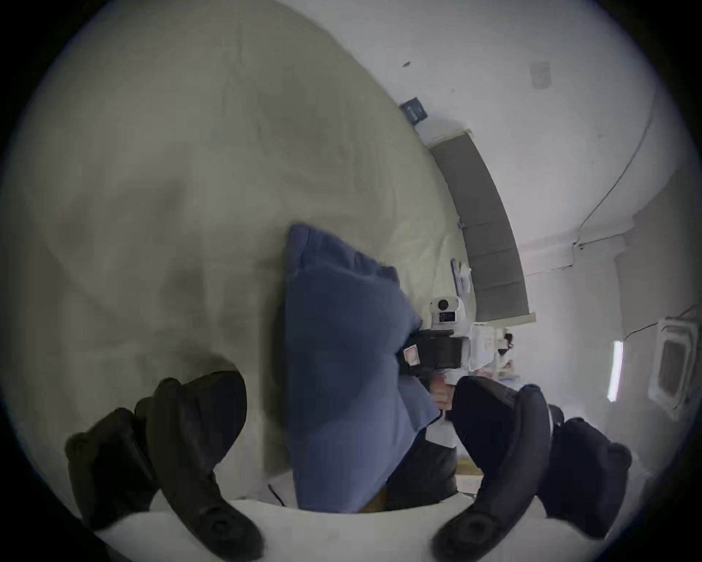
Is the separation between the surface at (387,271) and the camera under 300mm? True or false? True
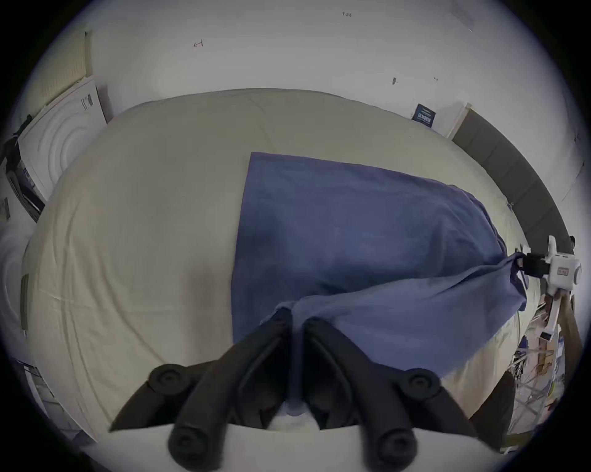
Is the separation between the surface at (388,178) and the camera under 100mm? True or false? False
